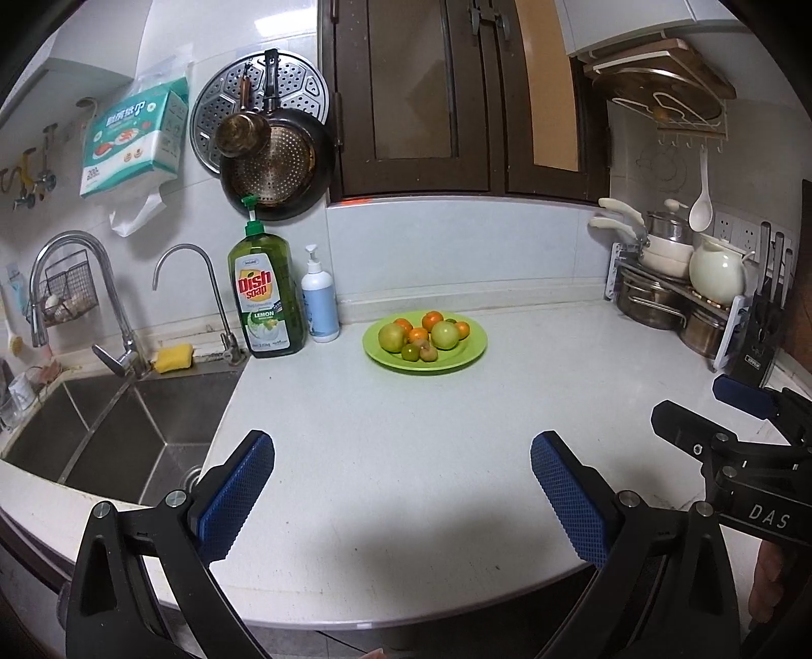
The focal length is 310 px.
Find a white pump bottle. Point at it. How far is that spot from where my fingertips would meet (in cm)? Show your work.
Where the fingertips would meet: pixel (401, 425), depth ≈ 13.1 cm
White pump bottle: pixel (320, 304), depth ≈ 55.6 cm
Forward = object depth − fingertip depth = 55.6 − 13.1 = 42.5 cm
Right of the fingertips ≈ -14.9 cm
Down from the fingertips ≈ -10.7 cm
Total distance = √(forward² + right² + down²) = √(42.5² + (-14.9)² + (-10.7)²) = 46.3 cm
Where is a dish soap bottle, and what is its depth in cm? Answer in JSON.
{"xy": [265, 299], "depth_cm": 49.8}
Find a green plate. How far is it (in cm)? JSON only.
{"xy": [470, 355], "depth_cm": 49.9}
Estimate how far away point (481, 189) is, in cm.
65.1
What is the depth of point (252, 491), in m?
0.086
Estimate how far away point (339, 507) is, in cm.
28.2
